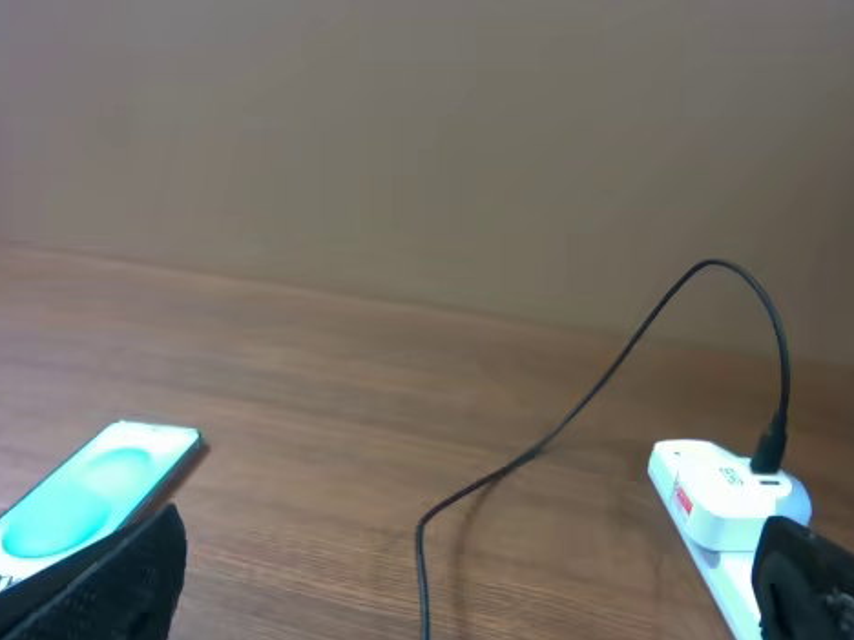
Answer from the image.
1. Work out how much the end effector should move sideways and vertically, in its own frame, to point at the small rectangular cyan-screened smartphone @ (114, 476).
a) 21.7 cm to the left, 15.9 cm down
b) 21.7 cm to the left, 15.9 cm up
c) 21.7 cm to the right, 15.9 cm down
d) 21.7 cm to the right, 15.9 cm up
a) 21.7 cm to the left, 15.9 cm down
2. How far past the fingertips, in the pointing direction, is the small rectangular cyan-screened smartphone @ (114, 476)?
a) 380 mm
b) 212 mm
b) 212 mm
